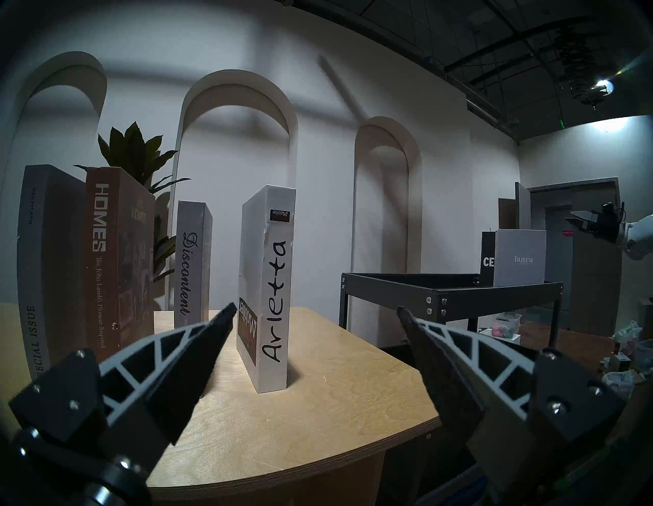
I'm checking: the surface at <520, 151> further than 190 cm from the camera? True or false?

True.

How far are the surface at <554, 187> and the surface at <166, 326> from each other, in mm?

4859 mm.

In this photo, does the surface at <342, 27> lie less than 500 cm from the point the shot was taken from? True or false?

True.

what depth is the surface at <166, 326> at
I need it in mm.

533 mm.

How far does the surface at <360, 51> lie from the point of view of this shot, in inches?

79.7 in.

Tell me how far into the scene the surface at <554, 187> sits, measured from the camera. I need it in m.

3.169 m.

